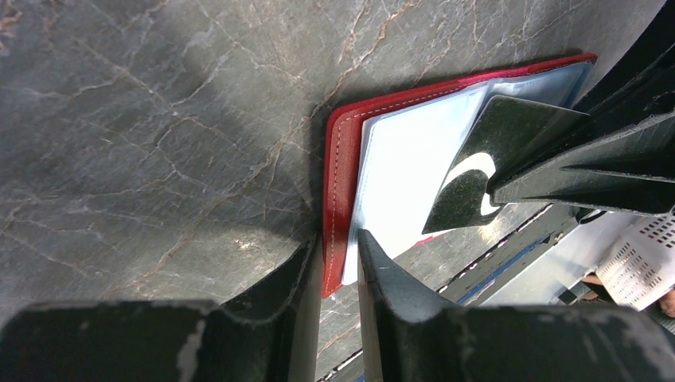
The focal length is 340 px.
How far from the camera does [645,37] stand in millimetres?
145

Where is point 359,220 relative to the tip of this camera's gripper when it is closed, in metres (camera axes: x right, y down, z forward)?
(0.009, -0.006, 0.000)

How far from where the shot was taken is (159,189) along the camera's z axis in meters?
0.097

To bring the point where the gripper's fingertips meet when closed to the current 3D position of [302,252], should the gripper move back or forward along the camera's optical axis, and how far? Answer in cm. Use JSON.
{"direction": "back", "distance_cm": 3.7}

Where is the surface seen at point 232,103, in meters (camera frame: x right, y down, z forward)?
(-0.030, -0.024, 0.093)

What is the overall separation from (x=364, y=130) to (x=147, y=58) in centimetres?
6.7

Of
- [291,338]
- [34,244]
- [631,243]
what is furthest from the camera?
[631,243]

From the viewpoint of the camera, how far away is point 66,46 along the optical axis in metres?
0.068

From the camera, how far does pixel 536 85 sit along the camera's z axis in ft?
0.517

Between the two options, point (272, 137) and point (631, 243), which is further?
point (631, 243)

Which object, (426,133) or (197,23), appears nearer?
(197,23)

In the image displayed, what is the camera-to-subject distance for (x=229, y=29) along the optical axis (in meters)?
0.081

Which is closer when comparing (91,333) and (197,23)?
(91,333)

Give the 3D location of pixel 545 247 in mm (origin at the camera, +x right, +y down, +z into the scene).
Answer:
(224, 62, 379)

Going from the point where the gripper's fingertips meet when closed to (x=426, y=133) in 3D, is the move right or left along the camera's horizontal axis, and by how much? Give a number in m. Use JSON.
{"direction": "right", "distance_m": 0.035}

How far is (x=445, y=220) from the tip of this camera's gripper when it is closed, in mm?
73

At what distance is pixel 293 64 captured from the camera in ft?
0.313

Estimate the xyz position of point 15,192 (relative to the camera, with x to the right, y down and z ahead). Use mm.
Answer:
(-76, 0, 79)

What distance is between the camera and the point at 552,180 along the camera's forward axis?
0.572 ft

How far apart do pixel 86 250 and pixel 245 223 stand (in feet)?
0.153

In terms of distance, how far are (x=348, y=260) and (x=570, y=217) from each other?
30.4 centimetres

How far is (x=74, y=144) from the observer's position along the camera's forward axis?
0.259 ft

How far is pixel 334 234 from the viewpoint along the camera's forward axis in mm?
146

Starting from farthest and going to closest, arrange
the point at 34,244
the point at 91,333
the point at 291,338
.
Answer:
1. the point at 34,244
2. the point at 291,338
3. the point at 91,333

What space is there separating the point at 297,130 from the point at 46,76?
0.201ft

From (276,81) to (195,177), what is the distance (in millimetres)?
37
